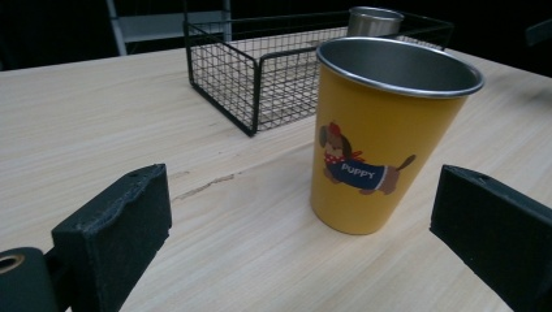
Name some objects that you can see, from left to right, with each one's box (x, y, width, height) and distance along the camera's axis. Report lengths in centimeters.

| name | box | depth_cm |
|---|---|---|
| yellow metal cup | [311, 38, 172, 196] | 12.6 |
| silver metal cup | [348, 6, 56, 30] | 37.9 |

